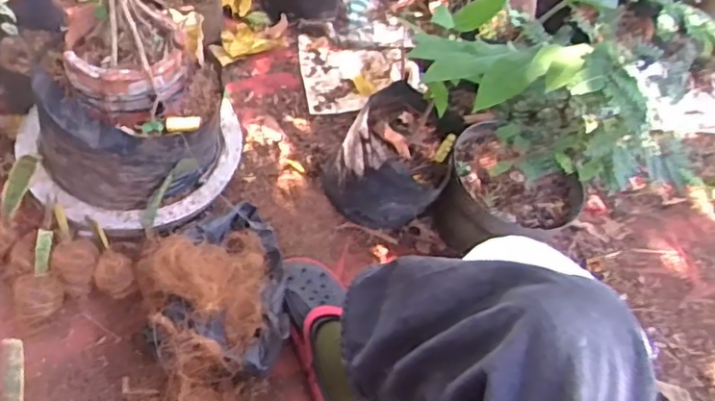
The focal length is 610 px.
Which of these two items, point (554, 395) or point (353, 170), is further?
point (353, 170)

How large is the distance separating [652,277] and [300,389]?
63.7cm

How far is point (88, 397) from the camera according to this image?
825 mm

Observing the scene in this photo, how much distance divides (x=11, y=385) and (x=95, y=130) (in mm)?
452

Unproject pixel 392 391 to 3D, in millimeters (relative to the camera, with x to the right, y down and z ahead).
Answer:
(35, 216, 711)

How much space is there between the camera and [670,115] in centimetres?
133.4

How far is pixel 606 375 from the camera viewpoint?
1.583 ft

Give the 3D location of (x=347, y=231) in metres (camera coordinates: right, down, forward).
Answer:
(-0.021, 0.053, 1.070)

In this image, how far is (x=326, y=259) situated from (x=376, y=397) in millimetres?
292

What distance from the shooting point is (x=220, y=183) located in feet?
3.139

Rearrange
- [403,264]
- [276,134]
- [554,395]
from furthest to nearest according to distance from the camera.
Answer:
1. [276,134]
2. [403,264]
3. [554,395]

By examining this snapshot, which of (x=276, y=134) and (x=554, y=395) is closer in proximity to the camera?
(x=554, y=395)

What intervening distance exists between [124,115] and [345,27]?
0.669 m

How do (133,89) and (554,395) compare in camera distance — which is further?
(133,89)

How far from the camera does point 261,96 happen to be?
1192 millimetres

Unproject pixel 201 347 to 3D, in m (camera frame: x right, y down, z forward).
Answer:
(-0.199, 0.187, 0.757)

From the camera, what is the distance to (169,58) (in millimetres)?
813

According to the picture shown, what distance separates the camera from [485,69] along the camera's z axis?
0.767m

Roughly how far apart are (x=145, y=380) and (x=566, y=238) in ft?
2.464

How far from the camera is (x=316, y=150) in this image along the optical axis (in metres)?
1.125

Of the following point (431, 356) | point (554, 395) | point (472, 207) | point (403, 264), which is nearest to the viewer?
point (554, 395)

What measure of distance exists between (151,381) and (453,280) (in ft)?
1.595

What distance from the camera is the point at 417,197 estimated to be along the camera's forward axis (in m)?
0.984
